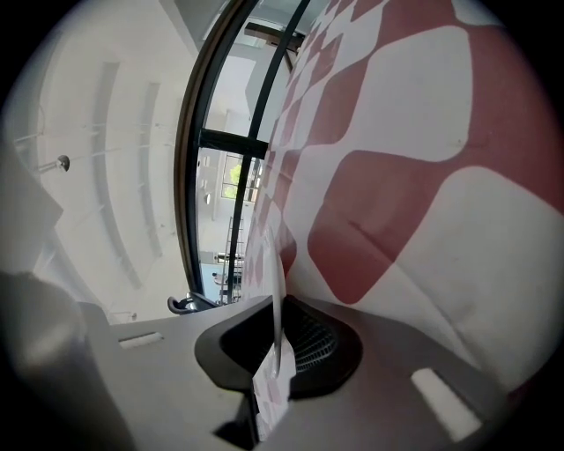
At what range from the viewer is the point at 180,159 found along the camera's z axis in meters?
0.326

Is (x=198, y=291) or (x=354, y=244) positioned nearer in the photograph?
(x=354, y=244)

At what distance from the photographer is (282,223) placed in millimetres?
175

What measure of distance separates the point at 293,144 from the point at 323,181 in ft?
0.327

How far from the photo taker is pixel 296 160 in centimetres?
15.3

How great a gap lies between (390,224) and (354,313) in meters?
0.062

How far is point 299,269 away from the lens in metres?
0.123

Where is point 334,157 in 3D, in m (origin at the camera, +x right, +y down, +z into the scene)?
(0.039, -0.054, 0.091)

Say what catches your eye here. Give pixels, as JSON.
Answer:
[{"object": "plate", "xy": [277, 294]}, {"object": "cloth", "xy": [413, 176]}]

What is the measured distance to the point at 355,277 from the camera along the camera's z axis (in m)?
0.066

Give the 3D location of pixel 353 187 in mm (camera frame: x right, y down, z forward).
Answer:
(43, -25, 74)

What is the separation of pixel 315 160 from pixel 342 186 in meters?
0.049

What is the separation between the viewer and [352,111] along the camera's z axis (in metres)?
0.071

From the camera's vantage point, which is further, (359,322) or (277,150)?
(277,150)

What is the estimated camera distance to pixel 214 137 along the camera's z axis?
34.0 cm

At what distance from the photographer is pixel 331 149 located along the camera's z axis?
0.093 metres

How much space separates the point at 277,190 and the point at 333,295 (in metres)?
0.174

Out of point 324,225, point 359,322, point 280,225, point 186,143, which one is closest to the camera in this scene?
point 359,322
